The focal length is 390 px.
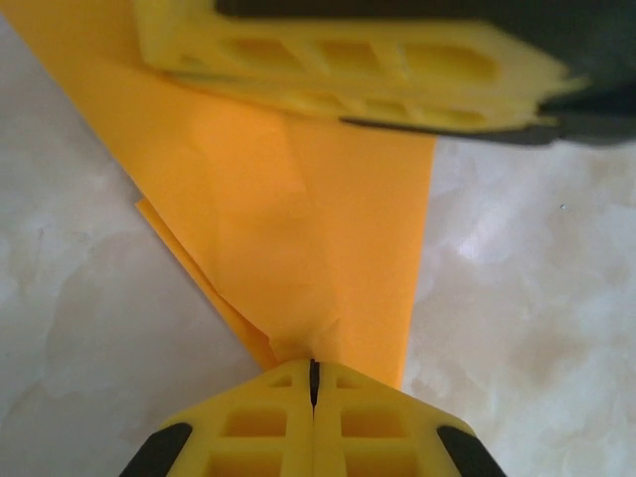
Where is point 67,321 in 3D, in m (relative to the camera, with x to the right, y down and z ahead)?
(-0.051, 0.017, 0.081)

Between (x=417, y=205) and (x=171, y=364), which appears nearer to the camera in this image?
(x=171, y=364)

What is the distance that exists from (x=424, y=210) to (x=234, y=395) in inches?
2.70

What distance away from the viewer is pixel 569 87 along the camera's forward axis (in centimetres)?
3.6

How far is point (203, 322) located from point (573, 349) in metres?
0.115

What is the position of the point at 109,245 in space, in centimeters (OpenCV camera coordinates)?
(-4.4, 0.1, 8.4)

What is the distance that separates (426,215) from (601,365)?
8.1 cm

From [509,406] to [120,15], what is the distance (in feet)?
0.470

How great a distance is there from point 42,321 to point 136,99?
0.051m

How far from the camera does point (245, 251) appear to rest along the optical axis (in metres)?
0.093

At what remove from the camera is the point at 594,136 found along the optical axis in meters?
0.050

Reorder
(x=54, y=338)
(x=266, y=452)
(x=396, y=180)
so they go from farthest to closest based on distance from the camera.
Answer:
(x=396, y=180)
(x=54, y=338)
(x=266, y=452)

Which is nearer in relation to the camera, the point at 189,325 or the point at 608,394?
the point at 189,325

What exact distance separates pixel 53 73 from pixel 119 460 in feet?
0.273

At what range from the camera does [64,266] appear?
0.081 meters

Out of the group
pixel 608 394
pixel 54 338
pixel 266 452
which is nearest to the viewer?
pixel 266 452

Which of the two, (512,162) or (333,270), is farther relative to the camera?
(512,162)

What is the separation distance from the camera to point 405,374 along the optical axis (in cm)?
10.4

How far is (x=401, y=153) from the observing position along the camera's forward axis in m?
0.107

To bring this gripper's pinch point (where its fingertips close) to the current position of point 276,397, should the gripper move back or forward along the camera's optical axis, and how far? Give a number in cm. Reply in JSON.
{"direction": "back", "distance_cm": 2.0}

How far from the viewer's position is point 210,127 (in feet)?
0.297

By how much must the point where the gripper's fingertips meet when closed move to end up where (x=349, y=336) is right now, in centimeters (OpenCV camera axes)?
(0.9, -1.0, 0.6)

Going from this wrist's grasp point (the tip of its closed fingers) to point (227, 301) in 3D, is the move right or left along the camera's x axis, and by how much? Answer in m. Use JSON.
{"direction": "left", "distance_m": 0.020}

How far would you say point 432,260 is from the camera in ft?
0.357

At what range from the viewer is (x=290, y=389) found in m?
0.077

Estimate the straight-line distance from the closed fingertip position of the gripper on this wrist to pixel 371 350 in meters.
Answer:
0.017

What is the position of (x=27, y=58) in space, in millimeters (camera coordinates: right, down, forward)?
(-60, -39, 81)
